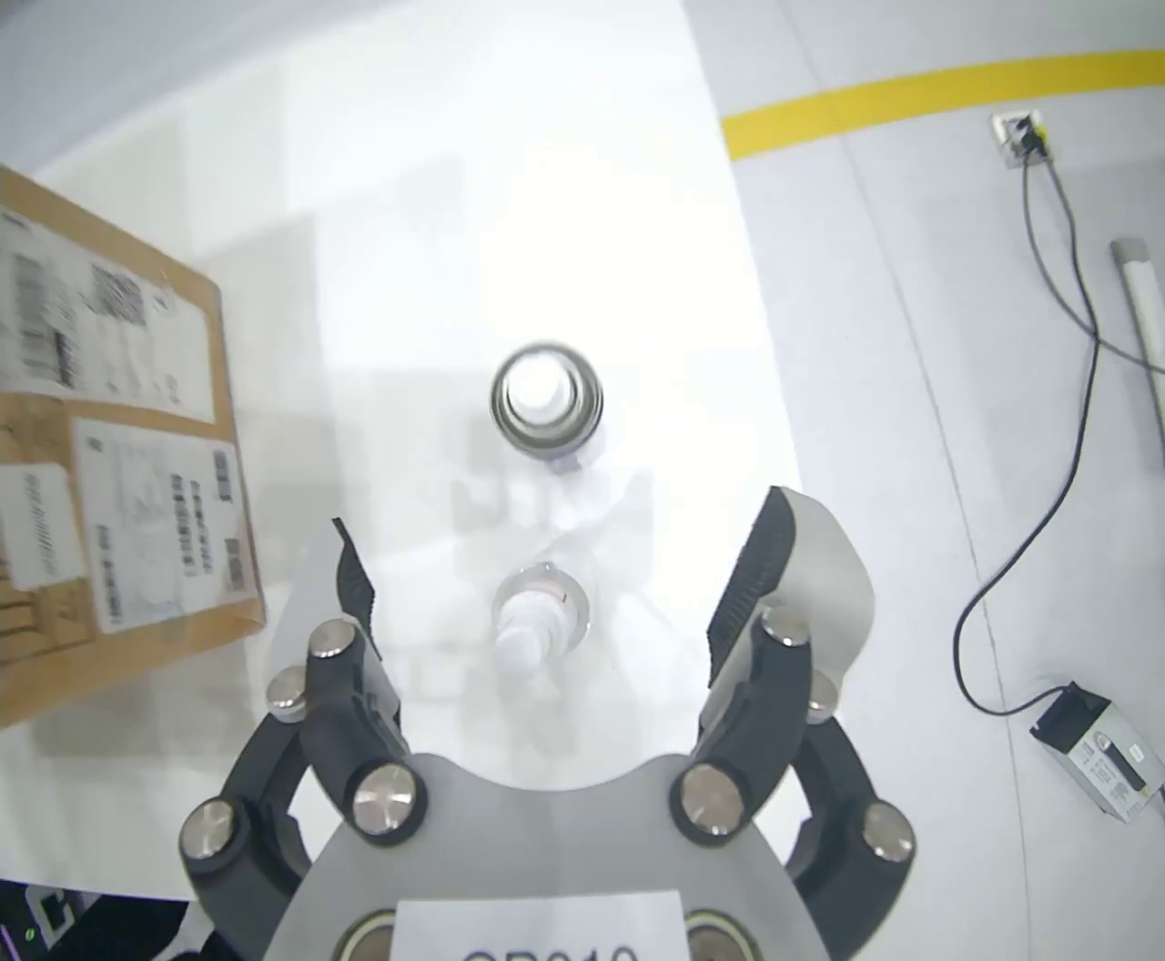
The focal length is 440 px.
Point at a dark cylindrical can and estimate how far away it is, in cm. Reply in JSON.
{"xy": [547, 409], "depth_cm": 15.9}
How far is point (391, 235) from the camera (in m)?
0.275
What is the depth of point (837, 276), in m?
0.761
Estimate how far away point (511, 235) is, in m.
0.267
